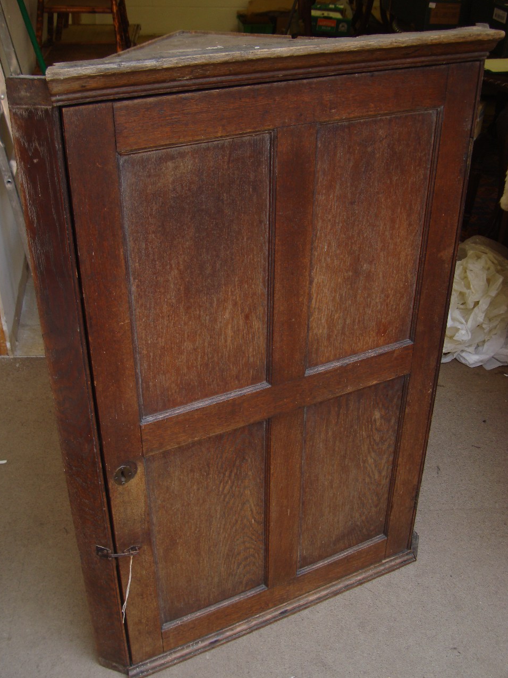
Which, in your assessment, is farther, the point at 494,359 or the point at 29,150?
the point at 494,359

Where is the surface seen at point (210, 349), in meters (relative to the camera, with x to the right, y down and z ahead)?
(-0.08, 0.02, 1.40)

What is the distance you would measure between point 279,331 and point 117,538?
0.54 m

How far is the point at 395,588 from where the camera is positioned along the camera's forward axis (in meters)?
1.94

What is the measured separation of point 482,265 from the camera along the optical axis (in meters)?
2.80

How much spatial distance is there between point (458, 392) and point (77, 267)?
187 centimetres

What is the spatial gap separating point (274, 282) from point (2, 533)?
4.01 feet

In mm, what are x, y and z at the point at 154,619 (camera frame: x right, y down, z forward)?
(-225, 635, 1654)

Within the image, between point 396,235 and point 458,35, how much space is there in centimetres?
38

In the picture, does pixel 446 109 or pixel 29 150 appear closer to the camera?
pixel 29 150

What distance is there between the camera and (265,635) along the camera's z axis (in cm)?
181

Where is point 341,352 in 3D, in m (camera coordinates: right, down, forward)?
(0.19, 0.03, 1.56)

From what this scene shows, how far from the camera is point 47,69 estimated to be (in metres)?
1.02

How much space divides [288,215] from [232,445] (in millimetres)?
510

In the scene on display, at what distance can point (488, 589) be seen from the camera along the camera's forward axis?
6.36 ft

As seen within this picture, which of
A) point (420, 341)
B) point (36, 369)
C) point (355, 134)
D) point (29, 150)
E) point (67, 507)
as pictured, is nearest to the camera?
point (29, 150)

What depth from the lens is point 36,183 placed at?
3.67ft

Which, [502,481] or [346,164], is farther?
[502,481]

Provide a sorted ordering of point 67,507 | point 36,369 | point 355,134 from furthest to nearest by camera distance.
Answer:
1. point 36,369
2. point 67,507
3. point 355,134

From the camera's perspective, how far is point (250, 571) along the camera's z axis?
1753mm

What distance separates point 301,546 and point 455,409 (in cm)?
105

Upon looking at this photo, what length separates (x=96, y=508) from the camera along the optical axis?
4.76 feet

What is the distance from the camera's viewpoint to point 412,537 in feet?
6.56
